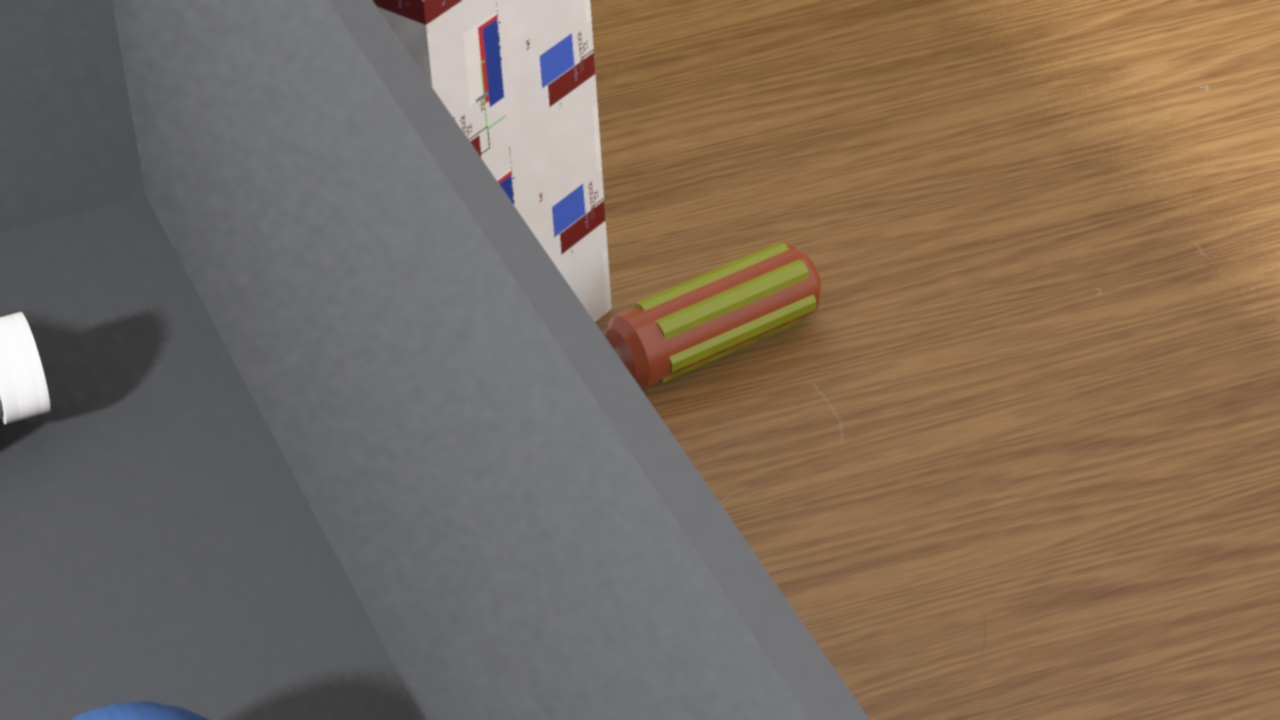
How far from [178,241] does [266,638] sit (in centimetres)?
18.2

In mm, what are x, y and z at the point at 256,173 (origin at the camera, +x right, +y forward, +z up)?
(-102, 863, 49)

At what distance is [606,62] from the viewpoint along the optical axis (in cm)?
111.1

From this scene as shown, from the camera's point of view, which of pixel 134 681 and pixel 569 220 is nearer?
pixel 134 681

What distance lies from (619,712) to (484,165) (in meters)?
0.12

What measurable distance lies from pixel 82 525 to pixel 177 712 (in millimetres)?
163

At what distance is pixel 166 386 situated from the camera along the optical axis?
3.194 feet

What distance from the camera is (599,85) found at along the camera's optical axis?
1.10m

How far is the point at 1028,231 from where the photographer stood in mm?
1019

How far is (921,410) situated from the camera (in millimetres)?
951

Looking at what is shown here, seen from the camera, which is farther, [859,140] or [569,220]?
[859,140]

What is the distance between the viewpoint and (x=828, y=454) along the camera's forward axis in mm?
937

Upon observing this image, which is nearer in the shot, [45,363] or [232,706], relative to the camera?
[232,706]

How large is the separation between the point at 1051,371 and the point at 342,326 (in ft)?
0.81

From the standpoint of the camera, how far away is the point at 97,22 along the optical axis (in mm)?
1013

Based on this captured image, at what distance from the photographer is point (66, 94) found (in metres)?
1.02

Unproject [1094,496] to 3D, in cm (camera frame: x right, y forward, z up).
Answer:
(12.8, 91.6, -3.8)
